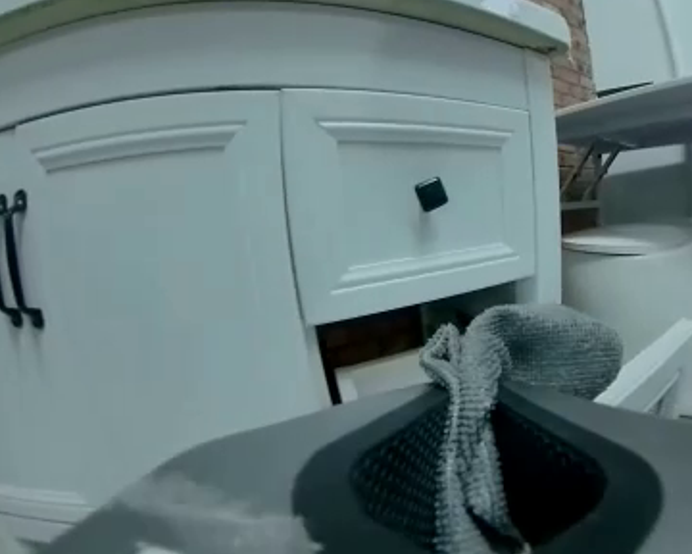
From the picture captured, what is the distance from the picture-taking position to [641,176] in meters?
0.669

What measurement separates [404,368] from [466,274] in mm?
136

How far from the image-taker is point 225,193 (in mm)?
260

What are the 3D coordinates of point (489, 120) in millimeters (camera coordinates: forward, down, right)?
(272, -180, 154)

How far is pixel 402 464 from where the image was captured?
78 millimetres

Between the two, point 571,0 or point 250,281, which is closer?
point 250,281

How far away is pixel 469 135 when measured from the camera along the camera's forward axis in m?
0.273

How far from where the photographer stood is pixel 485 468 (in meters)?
0.082

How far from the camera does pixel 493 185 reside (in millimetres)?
294

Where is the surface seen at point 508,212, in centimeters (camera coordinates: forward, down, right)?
(30.3, -7.6, 19.1)

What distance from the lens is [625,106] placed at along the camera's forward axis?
12.59 inches

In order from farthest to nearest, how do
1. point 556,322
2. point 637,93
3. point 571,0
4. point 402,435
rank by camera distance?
point 571,0
point 637,93
point 556,322
point 402,435

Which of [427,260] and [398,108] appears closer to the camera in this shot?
[398,108]

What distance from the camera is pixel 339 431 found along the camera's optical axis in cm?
8.0

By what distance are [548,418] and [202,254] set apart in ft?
0.914

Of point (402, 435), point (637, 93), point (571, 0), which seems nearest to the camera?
point (402, 435)

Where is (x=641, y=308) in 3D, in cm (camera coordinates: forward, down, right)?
(39.5, 9.3, 58.4)

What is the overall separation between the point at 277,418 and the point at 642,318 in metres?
0.672

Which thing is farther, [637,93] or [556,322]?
[637,93]

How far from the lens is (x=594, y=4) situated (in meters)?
0.644

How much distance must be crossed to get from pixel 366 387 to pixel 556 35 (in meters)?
0.507

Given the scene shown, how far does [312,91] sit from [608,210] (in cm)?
124.4

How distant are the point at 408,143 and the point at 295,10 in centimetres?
17.7
